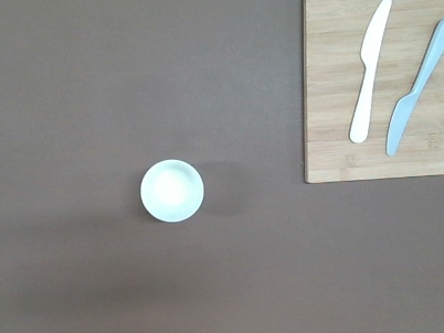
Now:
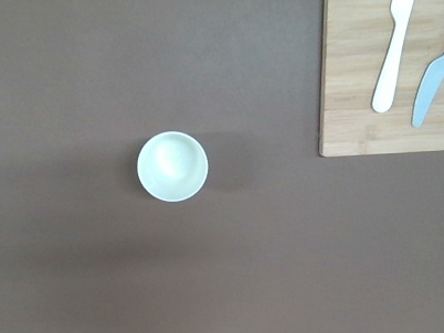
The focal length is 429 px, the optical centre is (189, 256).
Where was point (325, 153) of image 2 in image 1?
[310, 180]
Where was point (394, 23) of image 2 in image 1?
[365, 67]
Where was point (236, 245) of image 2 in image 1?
[232, 265]
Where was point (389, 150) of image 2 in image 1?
[367, 176]
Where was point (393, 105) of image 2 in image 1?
[368, 137]
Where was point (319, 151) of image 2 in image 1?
[305, 178]
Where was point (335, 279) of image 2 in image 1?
[325, 297]
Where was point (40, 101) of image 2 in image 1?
[54, 136]
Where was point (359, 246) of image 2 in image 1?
[346, 265]
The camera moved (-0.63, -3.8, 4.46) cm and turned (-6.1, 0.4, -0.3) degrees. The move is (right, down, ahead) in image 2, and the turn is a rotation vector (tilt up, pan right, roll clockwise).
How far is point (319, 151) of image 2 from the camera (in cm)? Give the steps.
Same point in image 1: (305, 178)
Lens distortion: small
Corrected for the turn = (305, 178) rotated by (6.1, -0.4, 0.3) degrees = (305, 131)
Shift in y = 131 - 151 = -20 px
Pixels from centre = 131 - 256 = -125 px
Depth = (focal length · move down - pixels from centre · move ahead) / shift = (429 · (-3.8) - (-125) · 4.46) / (-20) = (-1630.2 - (-557.5)) / (-20) = -1072.7 / (-20) = 53.6 cm
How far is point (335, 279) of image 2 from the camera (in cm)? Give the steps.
Same point in image 1: (325, 297)
Lens distortion: small
Corrected for the turn = (325, 297) rotated by (6.1, -0.4, 0.3) degrees = (321, 252)
Shift in y = 252 - 279 = -27 px
Pixels from centre = 252 - 256 = -4 px
Depth = (focal length · move down - pixels from centre · move ahead) / shift = (429 · (-3.8) - (-4) · 4.46) / (-27) = (-1630.2 - (-17.84)) / (-27) = -1612.36 / (-27) = 59.7 cm
